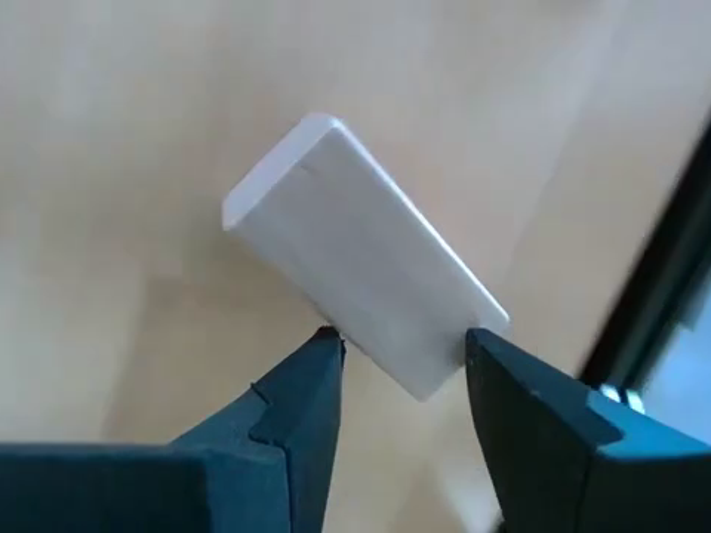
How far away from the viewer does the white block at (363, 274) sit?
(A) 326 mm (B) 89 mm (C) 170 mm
(B)
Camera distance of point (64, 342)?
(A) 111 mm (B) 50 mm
(A)
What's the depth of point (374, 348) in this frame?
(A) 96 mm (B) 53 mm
(A)
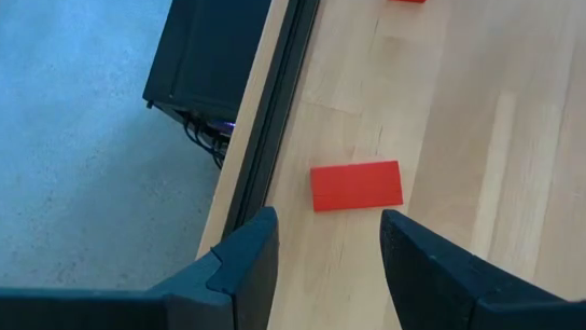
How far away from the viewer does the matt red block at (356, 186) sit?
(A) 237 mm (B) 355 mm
(A)
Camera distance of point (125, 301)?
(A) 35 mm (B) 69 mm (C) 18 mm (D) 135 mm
(A)
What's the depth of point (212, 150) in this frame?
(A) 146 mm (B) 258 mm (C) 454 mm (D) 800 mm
(D)
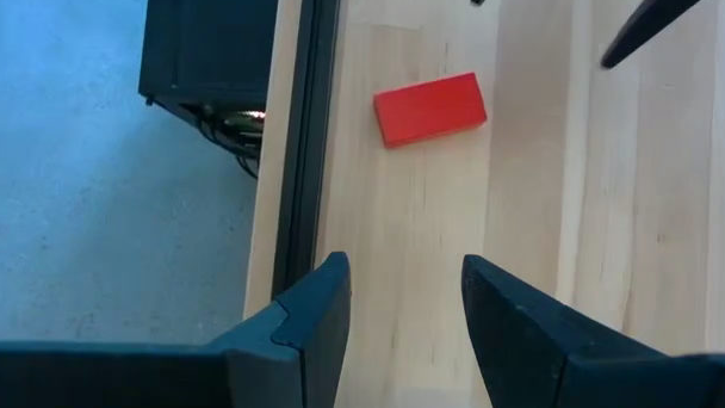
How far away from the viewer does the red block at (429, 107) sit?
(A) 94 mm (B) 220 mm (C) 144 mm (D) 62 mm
(B)
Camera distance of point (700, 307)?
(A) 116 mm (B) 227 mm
(B)
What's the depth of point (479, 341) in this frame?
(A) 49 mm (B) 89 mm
(B)
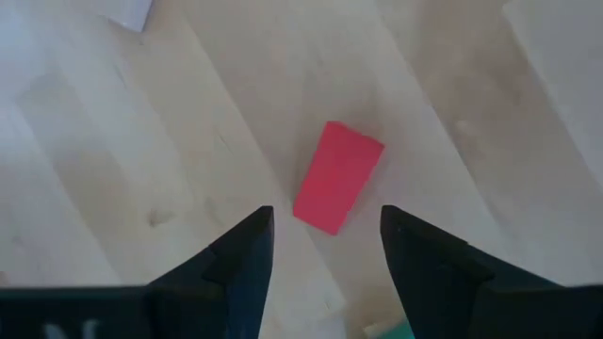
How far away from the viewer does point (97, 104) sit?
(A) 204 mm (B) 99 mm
(A)
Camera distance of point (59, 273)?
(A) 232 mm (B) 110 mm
(A)
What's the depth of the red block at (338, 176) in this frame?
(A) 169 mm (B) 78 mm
(A)
